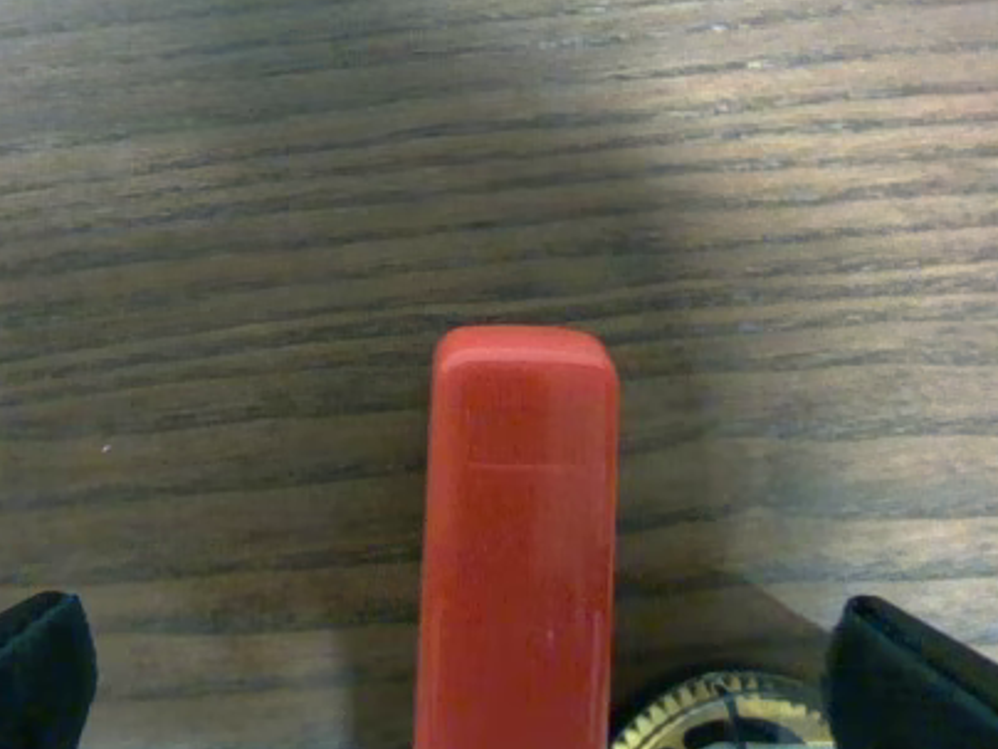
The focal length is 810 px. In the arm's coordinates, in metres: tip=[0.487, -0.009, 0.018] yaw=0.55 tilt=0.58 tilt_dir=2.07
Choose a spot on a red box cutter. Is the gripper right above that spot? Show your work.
Red box cutter: pixel (522, 483)
Going straight down, the gripper lands at: (446, 641)
Gap right in the image ≈ 0.007 m
Gap up in the image ≈ 0.019 m
Image right, in the arm's axes = (cos(yaw), sin(yaw)) = (cos(0.55), sin(0.55)) = (0.853, 0.523)
Image up, in the arm's axes = (-sin(yaw), cos(yaw)) = (-0.523, 0.853)
Move = gap right · image right + gap up · image up = 0.007 · (0.853, 0.523) + 0.019 · (-0.523, 0.853) = (-0.004, 0.020) m
Target = tip + move = (0.487, -0.009) + (-0.004, 0.020) = (0.483, 0.011) m
Distance to move = √((-0.004)² + 0.020²) = 0.02040 m
Lined up (within 0.02 m)? 0.02040 ≥ 0.02, so no
